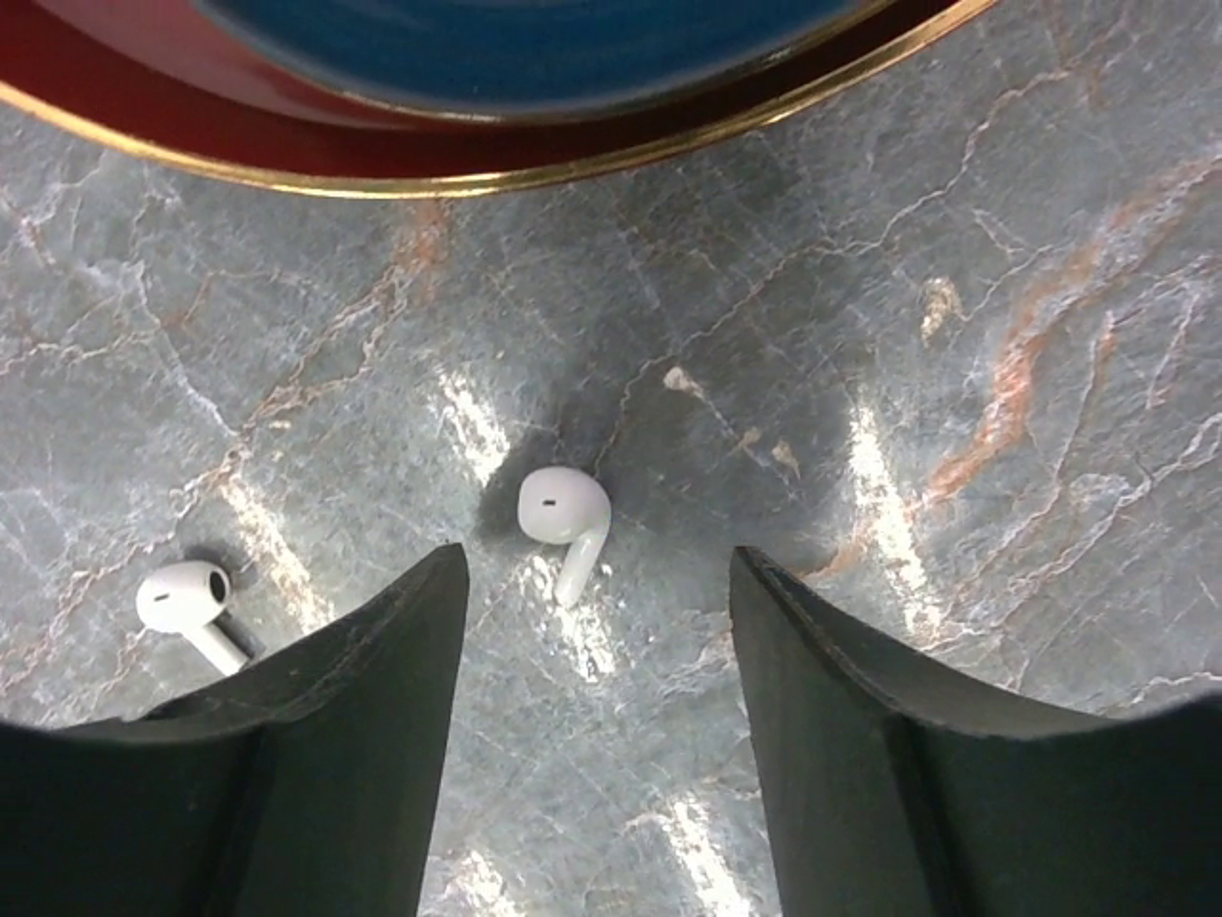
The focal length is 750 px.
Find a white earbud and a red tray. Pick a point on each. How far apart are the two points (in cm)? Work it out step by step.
White earbud: pixel (560, 516), depth ~ 14.5 cm
Red tray: pixel (478, 144), depth ~ 11.3 cm
Gap across the image ~ 6.0 cm
Depth gap = 14.5 - 11.3 = 3.2 cm
Total distance = sqrt(gap across the image**2 + depth gap**2) = sqrt(6.0**2 + 3.2**2) = 6.8 cm
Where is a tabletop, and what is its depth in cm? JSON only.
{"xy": [993, 383], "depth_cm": 13.6}
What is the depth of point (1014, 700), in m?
0.075
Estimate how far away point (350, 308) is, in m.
0.148
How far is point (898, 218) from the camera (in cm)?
12.9
